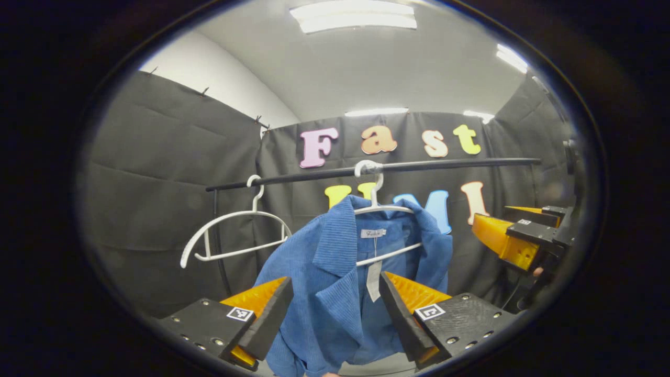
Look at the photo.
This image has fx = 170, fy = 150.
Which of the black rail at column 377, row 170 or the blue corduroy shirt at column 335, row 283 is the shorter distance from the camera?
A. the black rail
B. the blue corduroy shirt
B.
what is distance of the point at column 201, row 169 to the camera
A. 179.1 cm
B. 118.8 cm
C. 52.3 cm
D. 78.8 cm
D.
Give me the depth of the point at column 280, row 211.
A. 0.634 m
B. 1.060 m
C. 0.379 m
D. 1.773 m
B.
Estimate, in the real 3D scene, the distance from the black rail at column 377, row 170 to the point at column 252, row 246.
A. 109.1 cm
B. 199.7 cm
A.
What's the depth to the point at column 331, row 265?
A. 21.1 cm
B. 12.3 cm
A.
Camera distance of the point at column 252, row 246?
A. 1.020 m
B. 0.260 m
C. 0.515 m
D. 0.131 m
A.
